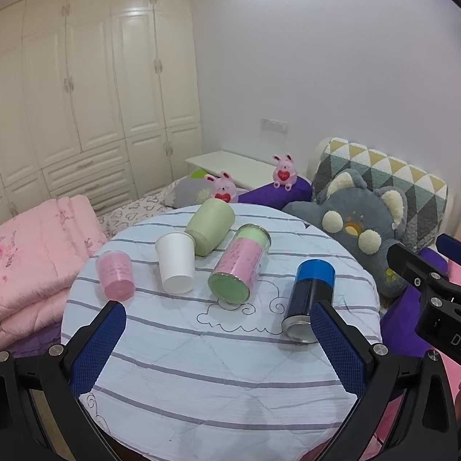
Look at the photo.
Which arrow key, right or left, moves a cursor on this image from the pale green cup @ 211,226 toward the pink cup @ 115,275? Answer in JSON.
=> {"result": "left"}
Packing a shelf left to right in the order shown in the photo, does the white cup @ 176,266 go in before or after the blue-and-black tumbler @ 308,295? Answer in JSON.
=> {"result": "before"}
Which should a helper touch first if told to work through the objects from right to left in this photo, the blue-and-black tumbler @ 308,295 or the pink cup @ 115,275? Answer in JSON.
=> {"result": "the blue-and-black tumbler"}
